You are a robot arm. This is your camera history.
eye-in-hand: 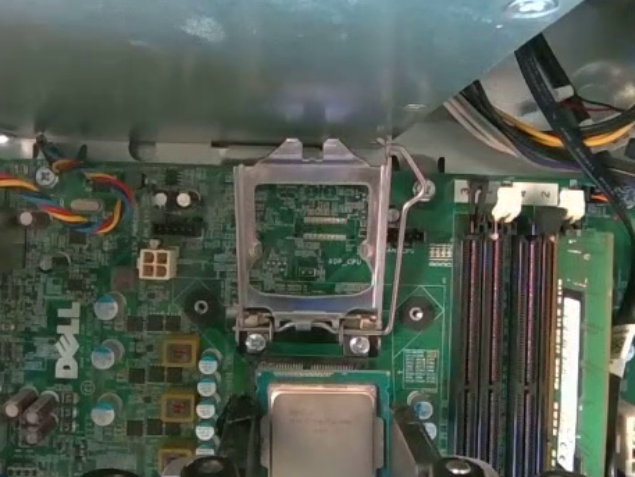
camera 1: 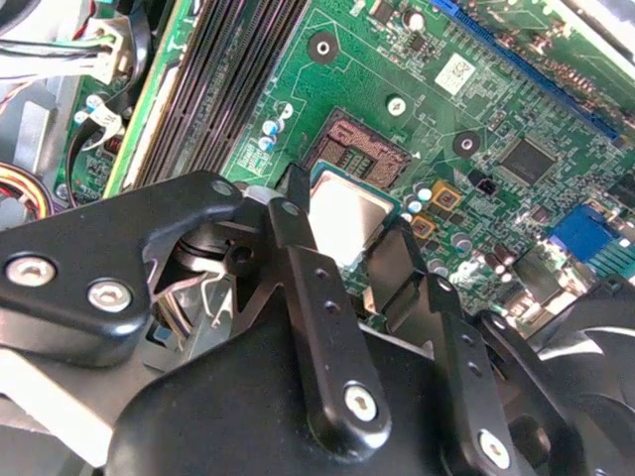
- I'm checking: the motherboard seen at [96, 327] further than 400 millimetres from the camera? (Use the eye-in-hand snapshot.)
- no
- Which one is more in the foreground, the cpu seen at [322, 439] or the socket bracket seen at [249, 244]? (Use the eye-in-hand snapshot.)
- the cpu
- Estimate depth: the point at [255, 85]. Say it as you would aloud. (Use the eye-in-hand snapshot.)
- one hundred ten millimetres
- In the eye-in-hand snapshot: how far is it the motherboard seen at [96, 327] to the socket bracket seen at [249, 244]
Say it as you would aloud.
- sixty-three millimetres
